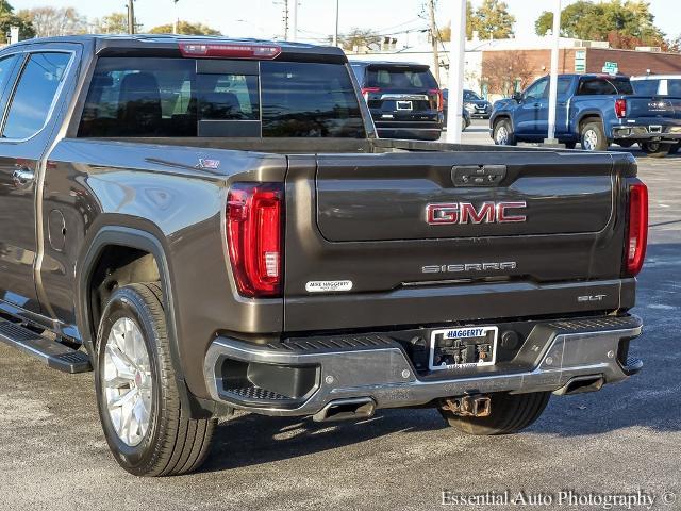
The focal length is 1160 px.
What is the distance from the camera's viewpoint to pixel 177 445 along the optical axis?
501cm

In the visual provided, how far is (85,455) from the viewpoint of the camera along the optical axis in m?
5.60

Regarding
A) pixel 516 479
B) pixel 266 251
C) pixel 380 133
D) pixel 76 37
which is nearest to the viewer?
pixel 266 251

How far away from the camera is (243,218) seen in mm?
4430

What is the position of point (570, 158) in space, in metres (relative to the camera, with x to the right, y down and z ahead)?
(0.99, -0.42, 5.00)

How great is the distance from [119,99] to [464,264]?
2.49m

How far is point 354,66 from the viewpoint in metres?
25.6

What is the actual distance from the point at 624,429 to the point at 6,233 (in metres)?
3.60

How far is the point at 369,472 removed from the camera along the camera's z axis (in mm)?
5402

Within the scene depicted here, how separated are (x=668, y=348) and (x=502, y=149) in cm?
311

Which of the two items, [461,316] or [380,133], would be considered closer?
[461,316]

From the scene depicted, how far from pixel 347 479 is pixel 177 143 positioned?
7.37ft

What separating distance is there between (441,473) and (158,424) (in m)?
1.36

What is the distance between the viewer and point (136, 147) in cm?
534

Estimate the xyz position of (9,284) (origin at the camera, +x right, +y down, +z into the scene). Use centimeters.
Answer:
(-192, 17, 673)

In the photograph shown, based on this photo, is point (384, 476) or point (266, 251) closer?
point (266, 251)

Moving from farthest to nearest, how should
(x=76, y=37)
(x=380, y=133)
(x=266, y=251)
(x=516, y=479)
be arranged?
(x=380, y=133) → (x=76, y=37) → (x=516, y=479) → (x=266, y=251)

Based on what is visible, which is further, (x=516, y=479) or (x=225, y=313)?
(x=516, y=479)

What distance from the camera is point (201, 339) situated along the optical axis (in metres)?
4.65

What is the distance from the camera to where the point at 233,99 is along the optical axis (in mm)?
6781

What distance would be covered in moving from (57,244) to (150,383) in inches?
50.6

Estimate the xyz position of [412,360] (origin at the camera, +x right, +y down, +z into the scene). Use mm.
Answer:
(296, 432, 4781)

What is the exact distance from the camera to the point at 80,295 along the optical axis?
18.6ft
